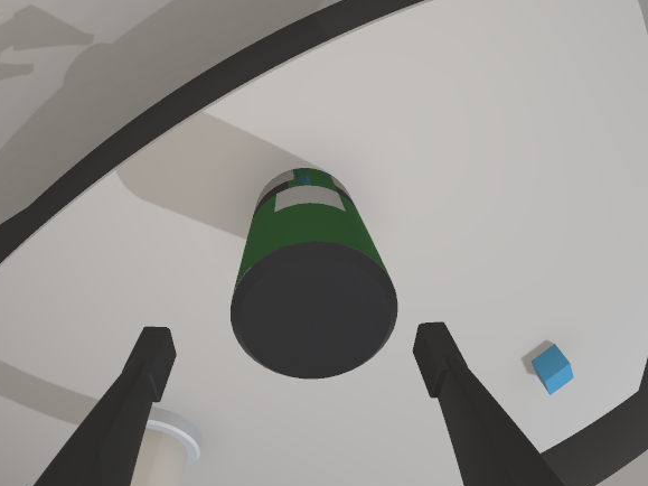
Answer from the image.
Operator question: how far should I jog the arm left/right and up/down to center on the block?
26.1 centimeters right / 17.0 centimeters down
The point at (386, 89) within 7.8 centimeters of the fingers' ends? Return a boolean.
false
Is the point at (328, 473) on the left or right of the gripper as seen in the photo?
right
